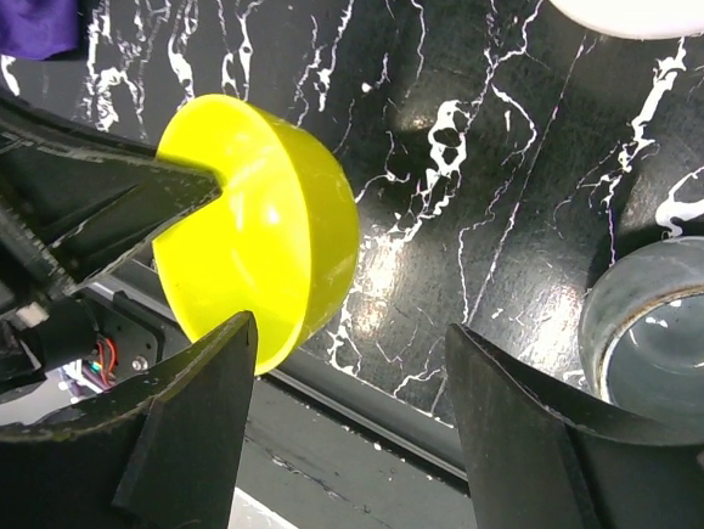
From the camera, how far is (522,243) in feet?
0.916

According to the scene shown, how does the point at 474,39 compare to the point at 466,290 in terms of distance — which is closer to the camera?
the point at 474,39

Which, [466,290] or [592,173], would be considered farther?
[466,290]

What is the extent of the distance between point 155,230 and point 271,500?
11.70 inches

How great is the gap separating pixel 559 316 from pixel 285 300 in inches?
6.35

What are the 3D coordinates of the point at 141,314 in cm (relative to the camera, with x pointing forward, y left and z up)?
(44.0, 19.6, -4.6)

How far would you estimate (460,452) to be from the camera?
1.091 ft

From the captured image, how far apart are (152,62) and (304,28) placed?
141 millimetres

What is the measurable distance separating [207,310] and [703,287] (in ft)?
0.678

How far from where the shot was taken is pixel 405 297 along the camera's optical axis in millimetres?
320

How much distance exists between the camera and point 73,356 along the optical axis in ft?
1.449

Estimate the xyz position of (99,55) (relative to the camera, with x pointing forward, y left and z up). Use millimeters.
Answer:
(399, 213, 176)

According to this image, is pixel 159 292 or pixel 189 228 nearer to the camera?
pixel 189 228

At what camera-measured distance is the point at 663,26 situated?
5.21 inches

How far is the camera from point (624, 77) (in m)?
0.240

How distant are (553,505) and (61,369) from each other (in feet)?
1.887

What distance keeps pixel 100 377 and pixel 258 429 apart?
8.07 inches

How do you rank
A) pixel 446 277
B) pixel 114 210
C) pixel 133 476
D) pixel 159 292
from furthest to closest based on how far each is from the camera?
pixel 159 292, pixel 446 277, pixel 114 210, pixel 133 476

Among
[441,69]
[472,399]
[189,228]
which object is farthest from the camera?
[441,69]

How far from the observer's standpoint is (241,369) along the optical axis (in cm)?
13.1

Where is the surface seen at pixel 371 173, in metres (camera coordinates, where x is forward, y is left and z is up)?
(0.312, -0.013, 0.059)

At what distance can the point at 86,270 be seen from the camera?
203mm

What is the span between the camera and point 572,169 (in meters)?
0.259
